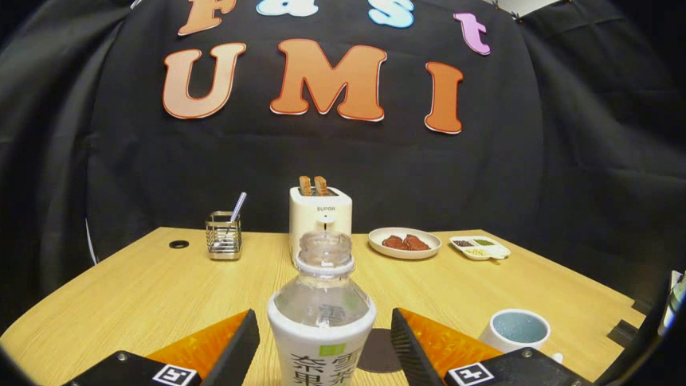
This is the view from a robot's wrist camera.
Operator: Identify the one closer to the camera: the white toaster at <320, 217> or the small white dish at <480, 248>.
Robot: white toaster
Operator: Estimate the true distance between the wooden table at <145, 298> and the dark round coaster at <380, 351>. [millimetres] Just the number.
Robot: 358
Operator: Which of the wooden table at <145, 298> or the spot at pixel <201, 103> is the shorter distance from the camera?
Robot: wooden table at <145, 298>
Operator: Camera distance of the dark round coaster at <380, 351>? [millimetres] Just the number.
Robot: 255
